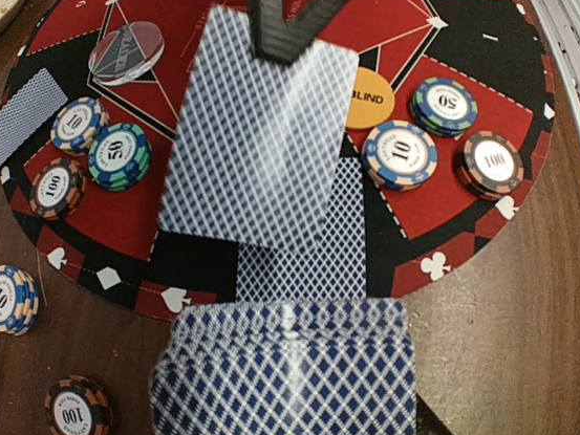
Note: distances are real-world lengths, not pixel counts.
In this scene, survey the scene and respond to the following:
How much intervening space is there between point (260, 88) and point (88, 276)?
5.51 inches

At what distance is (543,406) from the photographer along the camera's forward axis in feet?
0.45

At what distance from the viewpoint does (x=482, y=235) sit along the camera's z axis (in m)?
0.17

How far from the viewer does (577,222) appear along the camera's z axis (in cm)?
17.1

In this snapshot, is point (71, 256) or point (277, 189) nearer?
point (277, 189)

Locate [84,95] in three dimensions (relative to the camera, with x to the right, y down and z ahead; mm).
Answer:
(-152, -90, 221)

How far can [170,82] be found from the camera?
0.22 m

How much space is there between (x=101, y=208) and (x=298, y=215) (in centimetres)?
12.7

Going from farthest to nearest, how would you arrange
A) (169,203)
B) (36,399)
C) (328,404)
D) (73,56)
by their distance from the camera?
(73,56) > (36,399) > (169,203) > (328,404)

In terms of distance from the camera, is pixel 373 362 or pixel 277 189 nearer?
pixel 373 362

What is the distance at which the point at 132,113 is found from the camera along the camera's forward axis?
0.690 feet

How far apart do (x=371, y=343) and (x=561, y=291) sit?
6.60 inches

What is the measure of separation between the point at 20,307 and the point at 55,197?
0.225ft

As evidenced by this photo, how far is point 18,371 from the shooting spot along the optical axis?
0.520 feet

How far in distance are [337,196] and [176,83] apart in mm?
132

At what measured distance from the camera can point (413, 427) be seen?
64 mm

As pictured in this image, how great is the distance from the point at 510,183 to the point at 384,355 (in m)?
0.15

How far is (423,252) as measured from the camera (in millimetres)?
170

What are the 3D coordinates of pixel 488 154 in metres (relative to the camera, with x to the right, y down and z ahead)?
(0.112, -0.036, 0.176)

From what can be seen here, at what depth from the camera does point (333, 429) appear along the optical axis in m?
0.06

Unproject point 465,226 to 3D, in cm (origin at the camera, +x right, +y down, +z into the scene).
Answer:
(9.4, 0.5, 17.3)

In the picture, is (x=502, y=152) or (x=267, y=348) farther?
(x=502, y=152)

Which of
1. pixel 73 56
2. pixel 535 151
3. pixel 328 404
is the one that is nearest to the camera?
pixel 328 404
